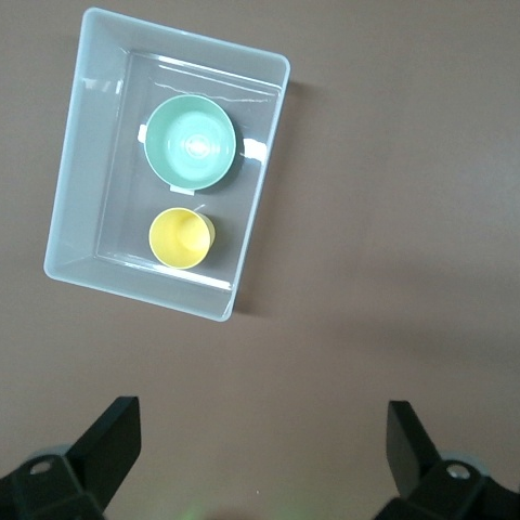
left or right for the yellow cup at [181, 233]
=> Left
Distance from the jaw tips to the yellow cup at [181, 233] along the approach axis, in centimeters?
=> 40.2 centimetres
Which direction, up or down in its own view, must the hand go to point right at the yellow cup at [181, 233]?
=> Up
